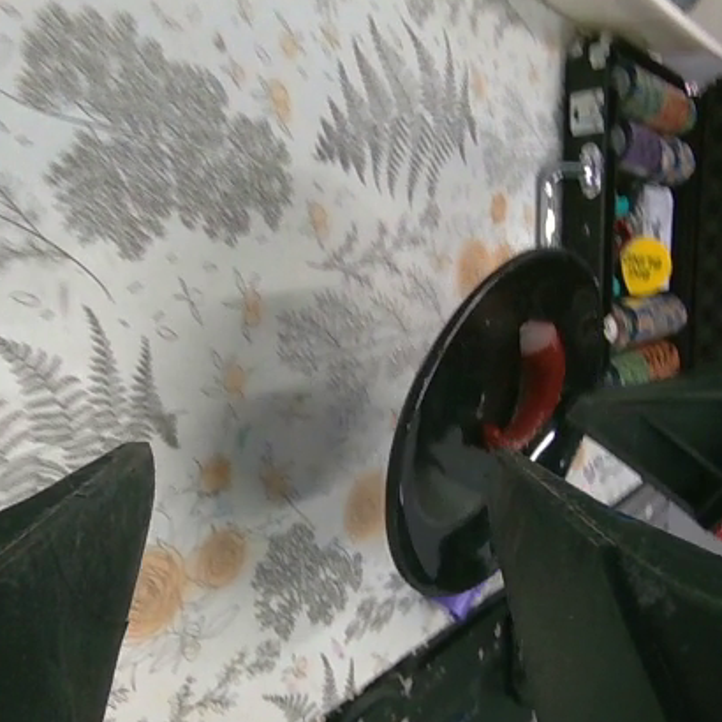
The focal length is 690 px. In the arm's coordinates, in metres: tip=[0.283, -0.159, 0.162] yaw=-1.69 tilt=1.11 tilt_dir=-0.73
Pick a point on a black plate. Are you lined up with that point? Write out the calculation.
Black plate: pixel (467, 381)
Spot straight below the gripper: (21, 414)
Gap right in the image ~ 0.136 m
Gap up in the image ~ 0.010 m
Image right, in the arm's axes = (cos(yaw), sin(yaw)) = (cos(-1.69), sin(-1.69)) = (-0.119, -0.993)
Image up, in the arm's axes = (-sin(yaw), cos(yaw)) = (0.993, -0.119)
Move = gap right * image right + gap up * image up = 0.136 * (-0.119, -0.993) + 0.010 * (0.993, -0.119) = (-0.006, -0.136) m
Goal = tip + move = (0.283, -0.159) + (-0.006, -0.136) = (0.277, -0.295) m
Length of the move = sqrt((-0.006)**2 + (-0.136)**2) = 0.136 m
Lined up (within 0.02 m)? 0.136 >= 0.02, so no
